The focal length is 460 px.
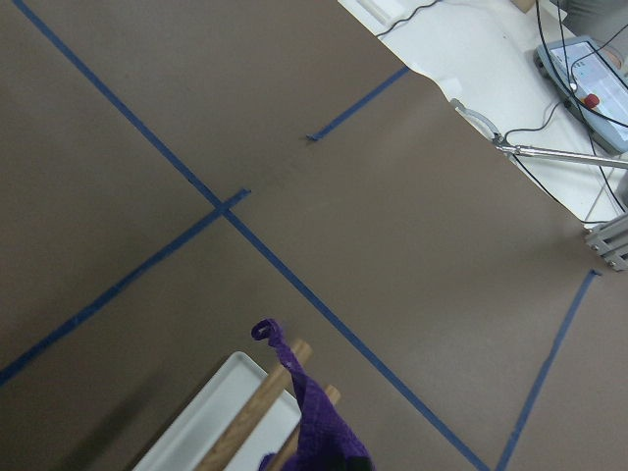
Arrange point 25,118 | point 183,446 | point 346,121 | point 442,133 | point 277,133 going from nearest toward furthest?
point 183,446
point 25,118
point 277,133
point 346,121
point 442,133

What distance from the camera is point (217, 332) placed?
0.448m

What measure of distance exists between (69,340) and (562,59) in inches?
43.65

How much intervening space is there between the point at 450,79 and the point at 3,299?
0.810m

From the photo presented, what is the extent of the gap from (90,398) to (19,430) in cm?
5.5

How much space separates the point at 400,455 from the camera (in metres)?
0.453

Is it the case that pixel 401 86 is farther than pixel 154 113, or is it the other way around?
pixel 401 86

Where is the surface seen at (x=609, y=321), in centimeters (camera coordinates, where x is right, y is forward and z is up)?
(40.4, 62.3, -11.4)

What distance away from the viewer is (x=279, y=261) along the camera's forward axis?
19.77 inches

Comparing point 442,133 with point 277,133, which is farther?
point 442,133

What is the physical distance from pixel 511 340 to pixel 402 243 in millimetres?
177

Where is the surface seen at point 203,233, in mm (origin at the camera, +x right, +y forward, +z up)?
(-118, 487, 6)

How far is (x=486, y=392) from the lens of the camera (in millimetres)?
515

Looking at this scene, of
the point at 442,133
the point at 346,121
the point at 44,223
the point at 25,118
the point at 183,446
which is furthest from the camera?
the point at 442,133

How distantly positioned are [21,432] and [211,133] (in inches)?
13.84

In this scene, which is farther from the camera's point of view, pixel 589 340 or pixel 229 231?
pixel 589 340

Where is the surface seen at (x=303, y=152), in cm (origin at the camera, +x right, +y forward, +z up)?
(-1.4, 57.8, 10.8)

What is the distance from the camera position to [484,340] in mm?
544

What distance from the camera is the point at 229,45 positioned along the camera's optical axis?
0.613 metres

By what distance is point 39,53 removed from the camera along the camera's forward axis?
516 mm

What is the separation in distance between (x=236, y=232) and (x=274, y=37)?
315 millimetres

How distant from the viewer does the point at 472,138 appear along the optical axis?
0.693 metres

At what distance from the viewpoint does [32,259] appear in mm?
422
